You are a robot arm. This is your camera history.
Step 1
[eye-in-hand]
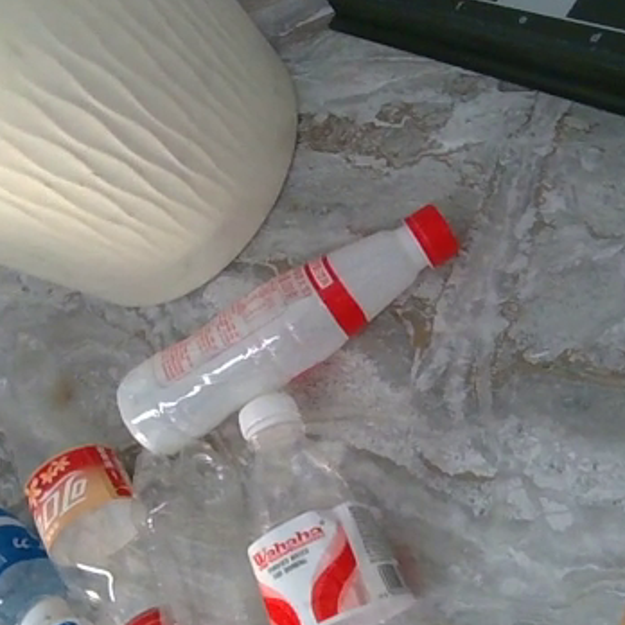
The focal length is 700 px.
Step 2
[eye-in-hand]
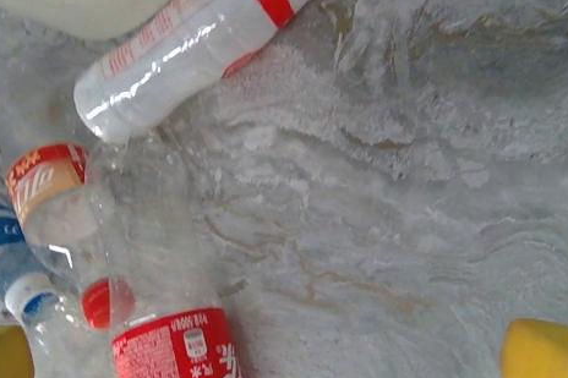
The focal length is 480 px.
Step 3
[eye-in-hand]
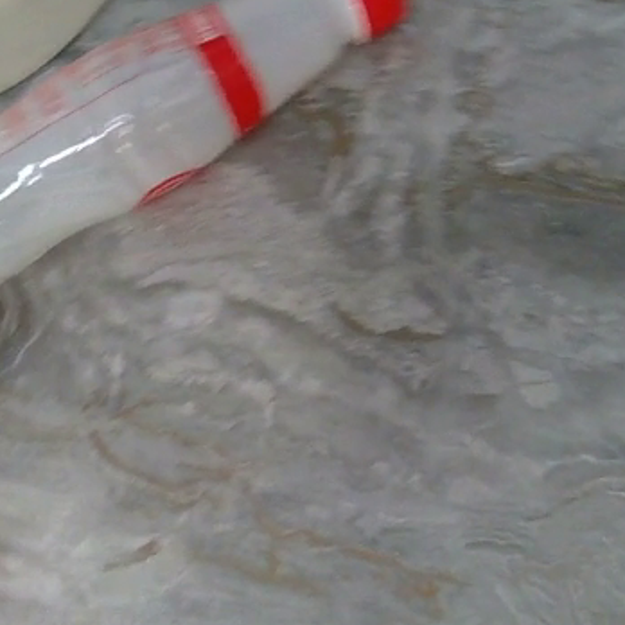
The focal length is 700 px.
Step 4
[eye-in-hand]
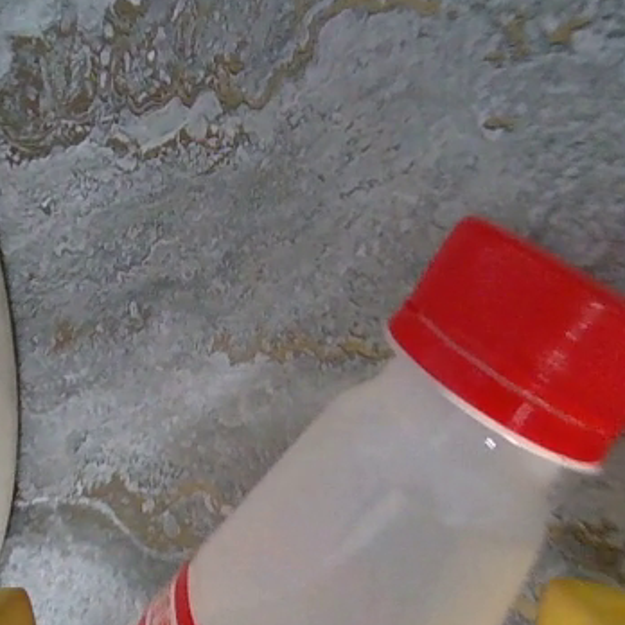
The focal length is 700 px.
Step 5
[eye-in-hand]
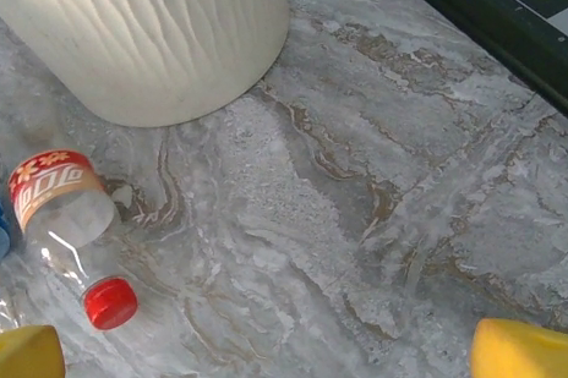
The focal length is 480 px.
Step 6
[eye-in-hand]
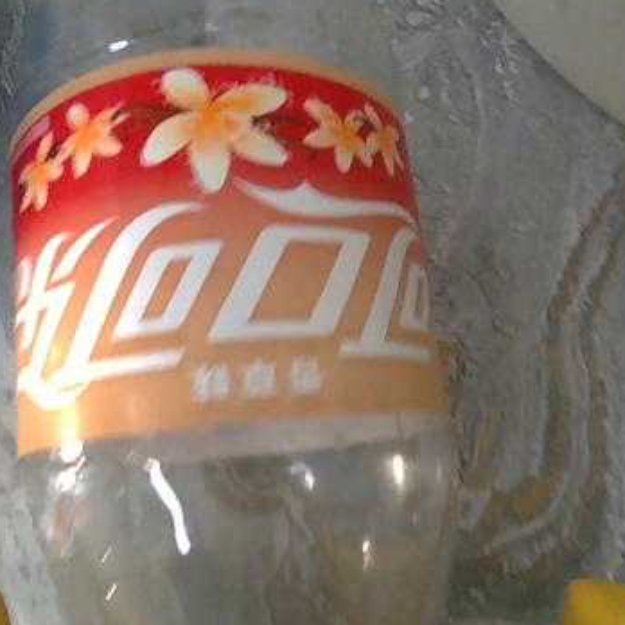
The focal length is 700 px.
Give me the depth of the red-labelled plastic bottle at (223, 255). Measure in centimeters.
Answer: 8
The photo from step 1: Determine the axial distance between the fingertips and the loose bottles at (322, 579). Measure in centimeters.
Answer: 16
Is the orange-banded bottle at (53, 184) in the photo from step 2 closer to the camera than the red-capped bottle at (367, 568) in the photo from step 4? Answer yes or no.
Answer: No.
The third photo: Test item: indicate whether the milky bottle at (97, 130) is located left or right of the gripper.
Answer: left
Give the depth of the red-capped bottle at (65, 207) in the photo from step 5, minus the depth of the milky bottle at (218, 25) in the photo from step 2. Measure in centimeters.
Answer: 5
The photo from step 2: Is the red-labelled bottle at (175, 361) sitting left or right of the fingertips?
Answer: left
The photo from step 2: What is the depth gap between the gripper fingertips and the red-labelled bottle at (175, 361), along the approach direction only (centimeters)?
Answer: 10
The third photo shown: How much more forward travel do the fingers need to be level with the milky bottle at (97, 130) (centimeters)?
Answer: 18
